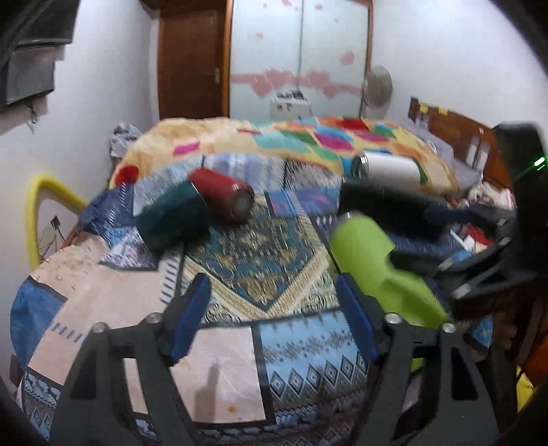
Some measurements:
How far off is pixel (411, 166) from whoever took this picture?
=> roughly 13.5 inches
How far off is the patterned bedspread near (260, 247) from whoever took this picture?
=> roughly 10.2 inches
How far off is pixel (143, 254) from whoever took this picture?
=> roughly 9.1 inches
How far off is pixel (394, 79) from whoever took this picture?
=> roughly 56.7 inches
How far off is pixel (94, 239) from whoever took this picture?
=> roughly 13.9 inches
